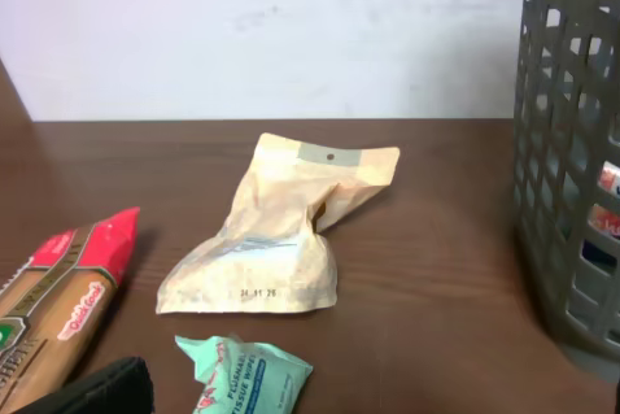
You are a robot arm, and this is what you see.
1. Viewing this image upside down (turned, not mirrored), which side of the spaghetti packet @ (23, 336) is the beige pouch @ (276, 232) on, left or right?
Left
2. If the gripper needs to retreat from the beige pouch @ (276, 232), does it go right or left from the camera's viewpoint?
Right
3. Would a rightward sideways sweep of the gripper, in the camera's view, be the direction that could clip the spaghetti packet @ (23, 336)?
No
